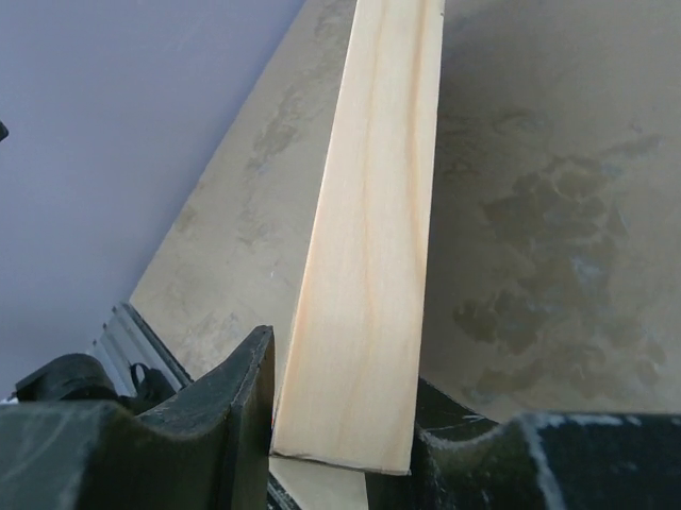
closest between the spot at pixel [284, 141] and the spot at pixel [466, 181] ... spot at pixel [466, 181]
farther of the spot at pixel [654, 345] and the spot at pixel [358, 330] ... spot at pixel [654, 345]
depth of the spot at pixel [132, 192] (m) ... 0.665
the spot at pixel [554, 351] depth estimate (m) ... 0.279
